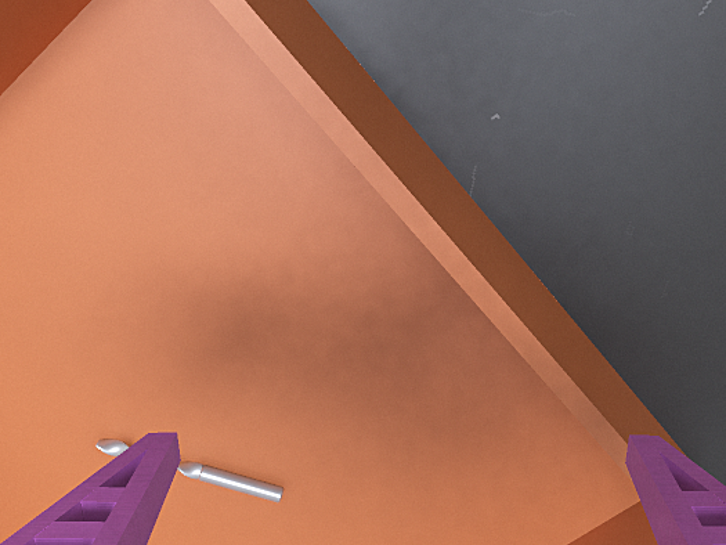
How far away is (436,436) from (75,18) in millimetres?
168

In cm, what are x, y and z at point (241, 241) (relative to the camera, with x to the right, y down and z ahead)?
(-3.7, -0.9, 23.2)

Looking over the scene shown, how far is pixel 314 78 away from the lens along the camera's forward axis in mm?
147

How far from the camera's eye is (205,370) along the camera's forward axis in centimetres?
25.0

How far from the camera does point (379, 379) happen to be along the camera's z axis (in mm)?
248

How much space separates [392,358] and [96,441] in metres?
0.11

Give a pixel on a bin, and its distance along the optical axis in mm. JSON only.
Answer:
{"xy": [235, 318], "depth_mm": 242}

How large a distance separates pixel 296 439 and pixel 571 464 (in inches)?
3.74

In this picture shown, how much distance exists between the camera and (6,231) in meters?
0.23

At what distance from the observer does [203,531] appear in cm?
27.6

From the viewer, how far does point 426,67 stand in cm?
21.2

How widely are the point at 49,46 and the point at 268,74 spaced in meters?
0.06

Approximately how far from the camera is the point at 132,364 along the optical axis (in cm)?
25.0

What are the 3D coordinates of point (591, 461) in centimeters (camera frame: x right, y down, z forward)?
(7.8, 6.5, 25.6)

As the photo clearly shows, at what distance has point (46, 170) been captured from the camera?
226 millimetres
